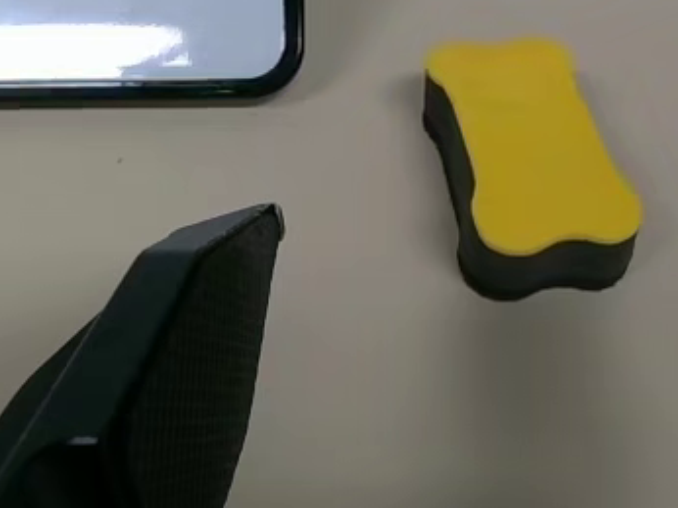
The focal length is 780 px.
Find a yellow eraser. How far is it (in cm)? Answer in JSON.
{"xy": [547, 212], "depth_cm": 16.3}
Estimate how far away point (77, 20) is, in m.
0.196
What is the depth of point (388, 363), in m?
0.157
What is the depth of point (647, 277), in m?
0.177
